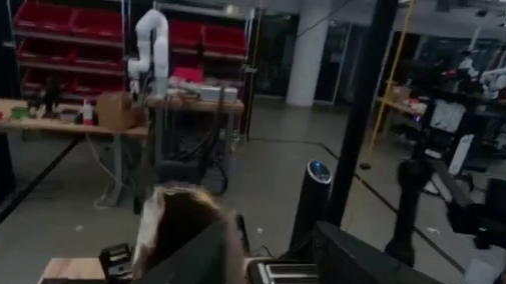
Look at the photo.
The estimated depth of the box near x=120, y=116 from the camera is 269.7 cm.
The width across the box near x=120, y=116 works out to 39.3 cm.
